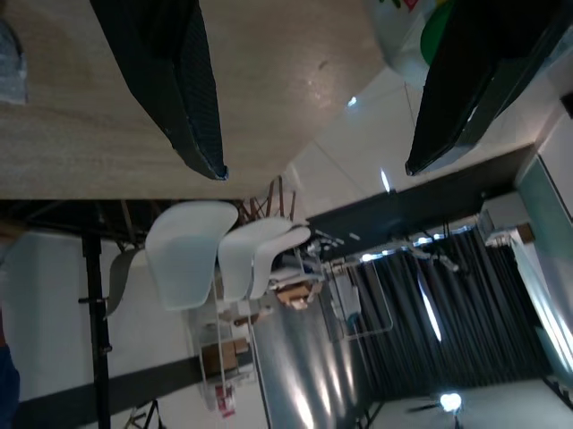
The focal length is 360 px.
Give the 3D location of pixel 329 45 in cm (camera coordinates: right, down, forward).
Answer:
(4.6, -17.2, 35.1)

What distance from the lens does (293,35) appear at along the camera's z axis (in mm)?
327

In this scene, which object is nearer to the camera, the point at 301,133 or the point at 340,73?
the point at 340,73

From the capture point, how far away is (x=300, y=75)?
386mm

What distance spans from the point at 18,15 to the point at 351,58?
291 mm

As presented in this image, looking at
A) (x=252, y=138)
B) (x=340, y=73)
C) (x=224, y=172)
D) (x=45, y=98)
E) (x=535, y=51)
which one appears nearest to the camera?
(x=535, y=51)

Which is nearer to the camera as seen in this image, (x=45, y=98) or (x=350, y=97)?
(x=45, y=98)

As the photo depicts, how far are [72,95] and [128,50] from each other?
32.9 cm

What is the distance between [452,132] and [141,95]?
0.070 m

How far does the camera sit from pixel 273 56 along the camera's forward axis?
348 millimetres

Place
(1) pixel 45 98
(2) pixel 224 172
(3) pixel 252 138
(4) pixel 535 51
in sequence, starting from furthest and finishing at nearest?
(3) pixel 252 138 > (1) pixel 45 98 > (2) pixel 224 172 > (4) pixel 535 51

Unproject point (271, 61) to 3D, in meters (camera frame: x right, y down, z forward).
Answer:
(-0.012, -0.157, 0.353)

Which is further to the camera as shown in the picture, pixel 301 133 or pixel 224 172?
pixel 301 133

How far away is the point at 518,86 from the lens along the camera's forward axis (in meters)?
0.069

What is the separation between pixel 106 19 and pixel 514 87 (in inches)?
3.07

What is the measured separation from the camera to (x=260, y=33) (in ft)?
1.034

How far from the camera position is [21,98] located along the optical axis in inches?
10.48

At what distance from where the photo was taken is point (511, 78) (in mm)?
68

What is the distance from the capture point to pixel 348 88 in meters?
0.431

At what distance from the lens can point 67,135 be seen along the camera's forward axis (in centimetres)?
38.8

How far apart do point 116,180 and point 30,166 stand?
0.352 ft

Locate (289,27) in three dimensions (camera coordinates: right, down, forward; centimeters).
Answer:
(0.5, -17.1, 31.6)

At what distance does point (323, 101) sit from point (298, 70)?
77 mm
